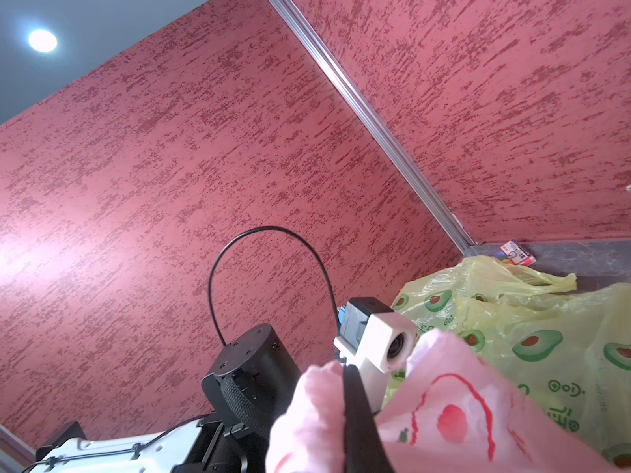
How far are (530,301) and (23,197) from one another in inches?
38.34

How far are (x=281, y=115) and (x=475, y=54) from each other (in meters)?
0.452

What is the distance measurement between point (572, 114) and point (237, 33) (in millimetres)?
741

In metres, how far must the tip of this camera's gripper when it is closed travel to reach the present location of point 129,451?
0.304

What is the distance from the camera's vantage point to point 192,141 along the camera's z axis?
649 mm

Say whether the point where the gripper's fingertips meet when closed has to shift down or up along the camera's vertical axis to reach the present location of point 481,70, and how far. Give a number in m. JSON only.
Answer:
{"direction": "up", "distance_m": 0.326}

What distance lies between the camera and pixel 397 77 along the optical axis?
1.962 ft

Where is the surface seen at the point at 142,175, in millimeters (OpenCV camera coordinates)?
(-383, -127, 622)

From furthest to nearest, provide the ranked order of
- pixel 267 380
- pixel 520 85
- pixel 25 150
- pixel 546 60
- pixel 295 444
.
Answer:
pixel 25 150
pixel 520 85
pixel 546 60
pixel 267 380
pixel 295 444

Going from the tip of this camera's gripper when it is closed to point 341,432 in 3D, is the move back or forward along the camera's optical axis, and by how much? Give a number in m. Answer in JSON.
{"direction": "back", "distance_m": 0.028}

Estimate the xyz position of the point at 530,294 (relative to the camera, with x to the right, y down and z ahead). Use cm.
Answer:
(36.0, 9.1, 41.7)

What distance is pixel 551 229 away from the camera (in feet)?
1.834

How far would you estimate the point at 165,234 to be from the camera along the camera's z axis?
627 millimetres

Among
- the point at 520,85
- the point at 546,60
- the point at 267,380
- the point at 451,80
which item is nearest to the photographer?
the point at 267,380

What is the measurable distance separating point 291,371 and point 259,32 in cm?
77.6

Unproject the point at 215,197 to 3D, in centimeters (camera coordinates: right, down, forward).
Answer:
(-23.7, -8.7, 65.5)

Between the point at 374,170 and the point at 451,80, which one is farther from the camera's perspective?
the point at 374,170

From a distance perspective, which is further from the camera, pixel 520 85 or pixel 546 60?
pixel 520 85

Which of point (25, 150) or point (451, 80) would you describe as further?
point (25, 150)

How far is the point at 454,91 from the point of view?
51.5 centimetres

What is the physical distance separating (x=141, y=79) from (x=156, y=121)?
9.3 centimetres

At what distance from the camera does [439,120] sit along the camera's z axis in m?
0.587

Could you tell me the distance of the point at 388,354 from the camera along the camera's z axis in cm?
18.0

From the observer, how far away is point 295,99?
0.713 meters

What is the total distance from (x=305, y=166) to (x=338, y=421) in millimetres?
678

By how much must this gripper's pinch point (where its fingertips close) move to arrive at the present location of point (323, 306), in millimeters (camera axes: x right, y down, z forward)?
(17, 123, 607)

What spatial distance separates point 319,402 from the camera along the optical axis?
0.249ft
